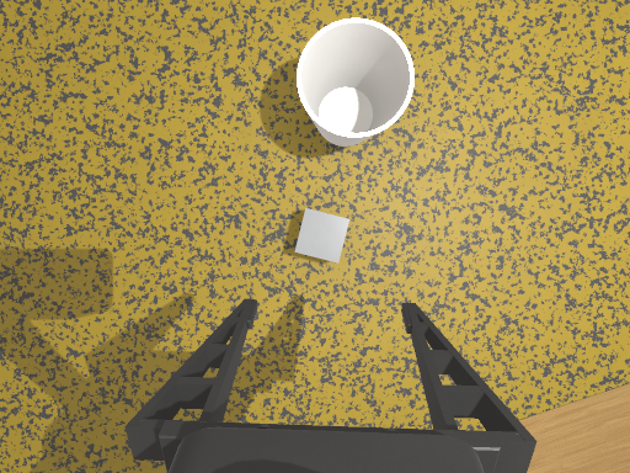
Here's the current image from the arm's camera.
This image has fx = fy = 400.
**Question:** distance the spot at pixel column 470, row 312 and the cup seen at column 354, row 80
(Unit: cm) Reply in plain English.
**Answer:** Looks like 22.0 cm.

**Question:** What distance is the cup seen at column 354, row 80 from the camera at? (Unit: cm) Reply in plain English.
**Answer:** Close to 33.0 cm.

**Question:** Could you check if the spot at pixel column 73, row 210 is closer to the camera than 20 cm? Return a boolean.
**Answer:** false

**Question:** How far from the camera would you say the spot at pixel column 17, row 16 is? (Unit: cm) Reply in plain English.
**Answer:** I'd say 34.6 cm.

**Question:** Work out how far the cube seen at column 321, row 235 is from the camera's viewpoint. (Unit: cm) Reply in plain English.
**Answer:** It's 31.6 cm away.

**Question:** How far away from the viewer does the spot at pixel column 537, row 106 sit? (Unit: cm) Reply in plain English.
**Answer:** Around 34.7 cm.

